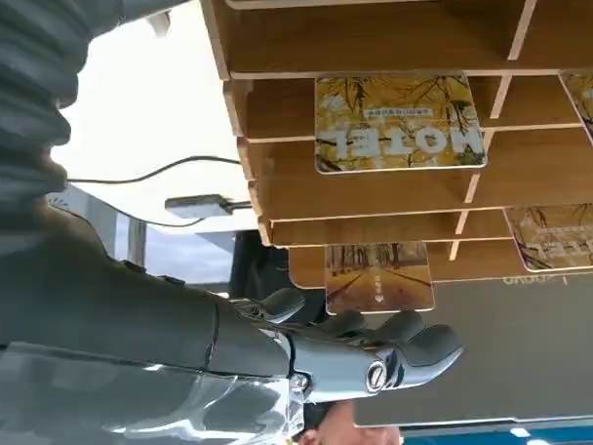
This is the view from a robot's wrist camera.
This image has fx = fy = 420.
The longest measurement of the card at (378, 281) is around 5.4 centimeters.
Edge to edge, the card at (378, 281) spans 3.7 centimeters.
